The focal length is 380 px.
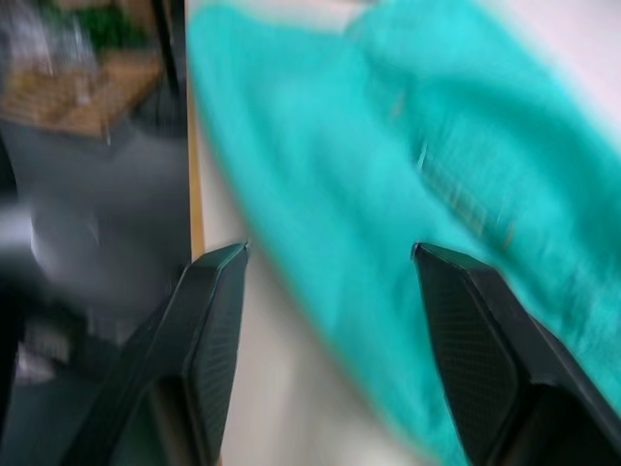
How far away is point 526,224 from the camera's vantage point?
17.3 centimetres

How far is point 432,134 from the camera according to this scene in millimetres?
205

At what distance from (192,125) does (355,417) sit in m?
0.161

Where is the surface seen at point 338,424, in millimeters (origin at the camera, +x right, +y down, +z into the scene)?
(9, 66, 128)

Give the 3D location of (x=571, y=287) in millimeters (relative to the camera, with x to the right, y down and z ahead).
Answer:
(111, 25, 159)

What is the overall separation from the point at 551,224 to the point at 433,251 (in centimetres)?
12.0

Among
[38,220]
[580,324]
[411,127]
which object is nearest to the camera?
[580,324]

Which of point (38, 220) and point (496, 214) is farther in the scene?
point (38, 220)

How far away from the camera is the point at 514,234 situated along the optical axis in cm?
16.8

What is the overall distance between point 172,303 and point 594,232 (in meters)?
0.194

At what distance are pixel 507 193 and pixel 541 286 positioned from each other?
4.5cm

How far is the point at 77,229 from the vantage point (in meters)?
0.382

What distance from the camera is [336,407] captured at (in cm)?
13.1

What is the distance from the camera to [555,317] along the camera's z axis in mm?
151

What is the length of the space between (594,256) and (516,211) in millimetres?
41

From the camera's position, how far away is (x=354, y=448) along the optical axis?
124 mm

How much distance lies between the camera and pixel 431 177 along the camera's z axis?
7.30 inches

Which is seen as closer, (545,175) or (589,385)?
(589,385)

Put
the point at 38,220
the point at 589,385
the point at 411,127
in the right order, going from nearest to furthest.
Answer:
the point at 589,385, the point at 411,127, the point at 38,220

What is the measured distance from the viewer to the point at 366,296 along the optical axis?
0.134 metres

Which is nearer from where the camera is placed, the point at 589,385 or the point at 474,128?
the point at 589,385

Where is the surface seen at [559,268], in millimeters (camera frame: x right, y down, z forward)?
(109, 17, 165)

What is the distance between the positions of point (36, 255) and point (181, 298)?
344mm
